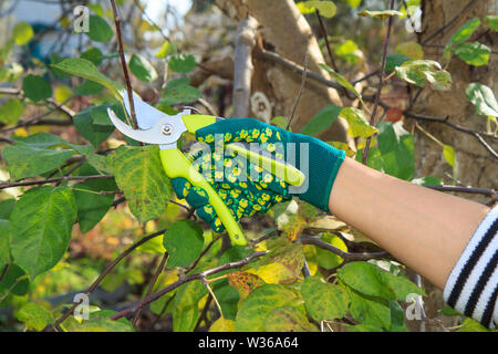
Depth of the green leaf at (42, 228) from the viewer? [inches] Maybe 22.4in.
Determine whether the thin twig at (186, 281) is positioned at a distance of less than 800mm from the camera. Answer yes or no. yes
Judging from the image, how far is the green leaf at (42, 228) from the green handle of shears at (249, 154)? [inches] roughly 8.0in
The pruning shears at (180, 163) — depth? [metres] It's roughly 0.630m from the lens.
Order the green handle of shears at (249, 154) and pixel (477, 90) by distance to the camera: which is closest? Closer: the green handle of shears at (249, 154)
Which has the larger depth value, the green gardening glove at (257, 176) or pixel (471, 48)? The more distant is pixel (471, 48).
